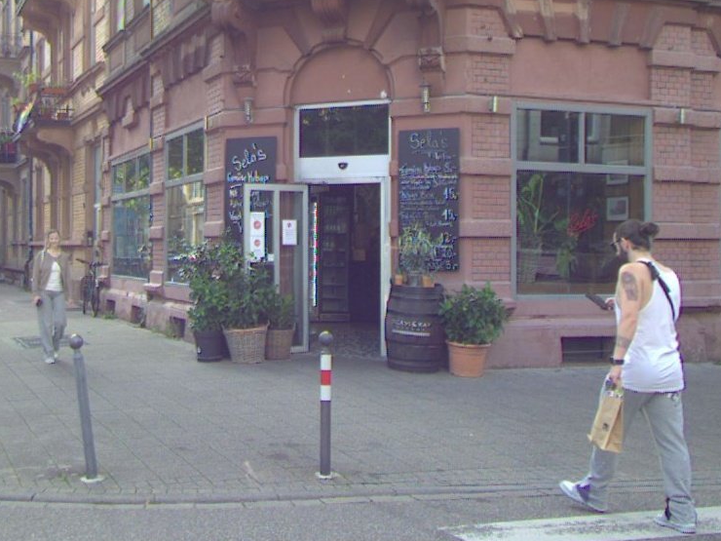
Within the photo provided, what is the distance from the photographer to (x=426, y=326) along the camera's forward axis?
11.1 metres

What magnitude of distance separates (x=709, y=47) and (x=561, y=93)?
2546mm

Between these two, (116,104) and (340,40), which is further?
(116,104)

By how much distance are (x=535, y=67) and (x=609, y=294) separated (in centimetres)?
667

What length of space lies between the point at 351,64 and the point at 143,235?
5232mm

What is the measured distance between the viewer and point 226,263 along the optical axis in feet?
37.8

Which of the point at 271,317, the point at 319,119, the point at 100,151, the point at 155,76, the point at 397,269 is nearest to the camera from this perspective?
the point at 397,269

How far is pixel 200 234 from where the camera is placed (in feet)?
43.3

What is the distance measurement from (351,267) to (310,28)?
490cm

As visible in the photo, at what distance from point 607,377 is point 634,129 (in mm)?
7769

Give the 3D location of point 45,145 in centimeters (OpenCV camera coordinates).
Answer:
(-816, -312, 2392)

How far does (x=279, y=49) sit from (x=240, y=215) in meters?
2.16

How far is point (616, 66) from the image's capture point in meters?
12.8

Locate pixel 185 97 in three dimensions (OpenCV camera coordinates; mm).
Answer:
(-2572, -2445, 13872)

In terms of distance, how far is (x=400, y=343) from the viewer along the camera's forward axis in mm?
11126

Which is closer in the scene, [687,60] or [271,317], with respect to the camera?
[271,317]

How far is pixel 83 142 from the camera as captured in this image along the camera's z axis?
21.1 meters

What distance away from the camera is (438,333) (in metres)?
11.2

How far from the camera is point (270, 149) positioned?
12269 millimetres

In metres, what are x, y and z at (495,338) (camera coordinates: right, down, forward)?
(1.52, 0.76, 11.82)

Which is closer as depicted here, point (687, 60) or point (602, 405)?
point (602, 405)

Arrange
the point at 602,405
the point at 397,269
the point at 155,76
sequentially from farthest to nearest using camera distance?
the point at 155,76, the point at 397,269, the point at 602,405

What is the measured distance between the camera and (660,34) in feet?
42.7
